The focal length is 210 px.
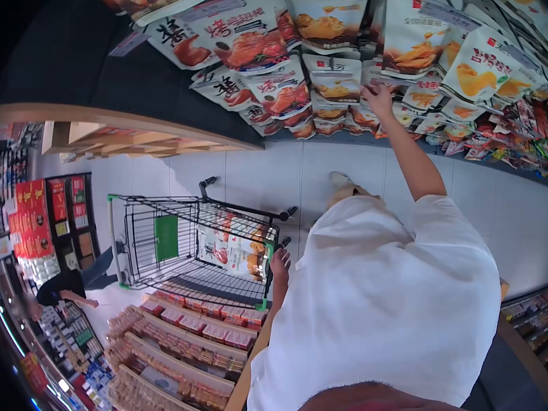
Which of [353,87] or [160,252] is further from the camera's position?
[160,252]

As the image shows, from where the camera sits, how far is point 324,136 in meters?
1.280

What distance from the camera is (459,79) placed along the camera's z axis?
26.8cm

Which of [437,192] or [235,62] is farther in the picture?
[235,62]

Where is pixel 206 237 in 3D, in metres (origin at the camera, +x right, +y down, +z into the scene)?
(-0.415, 0.188, 1.229)

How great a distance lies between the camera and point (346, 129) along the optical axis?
120.1 cm

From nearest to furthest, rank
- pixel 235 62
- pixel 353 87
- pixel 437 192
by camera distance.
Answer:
pixel 437 192 < pixel 235 62 < pixel 353 87

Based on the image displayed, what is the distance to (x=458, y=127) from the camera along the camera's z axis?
2.232ft

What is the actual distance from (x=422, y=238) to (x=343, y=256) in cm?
12.8

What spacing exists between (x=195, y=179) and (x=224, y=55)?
1.385 metres

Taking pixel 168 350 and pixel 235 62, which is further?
pixel 168 350

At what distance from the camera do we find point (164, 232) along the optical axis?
1.027 metres

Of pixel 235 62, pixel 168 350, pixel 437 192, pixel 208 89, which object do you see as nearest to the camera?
pixel 437 192

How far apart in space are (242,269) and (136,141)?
86.0cm

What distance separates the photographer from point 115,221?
5.427ft

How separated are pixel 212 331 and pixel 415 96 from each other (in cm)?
173.7

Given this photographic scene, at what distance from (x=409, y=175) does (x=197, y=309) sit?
1753 millimetres

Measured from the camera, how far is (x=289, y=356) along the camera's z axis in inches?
8.63

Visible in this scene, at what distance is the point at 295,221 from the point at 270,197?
0.824ft

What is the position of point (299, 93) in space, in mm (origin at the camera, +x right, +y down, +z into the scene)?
(75, -369, 619)

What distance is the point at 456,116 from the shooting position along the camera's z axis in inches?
21.25

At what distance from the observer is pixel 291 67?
1.719 ft

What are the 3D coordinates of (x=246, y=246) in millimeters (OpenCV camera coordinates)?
(-142, 211, 1076)
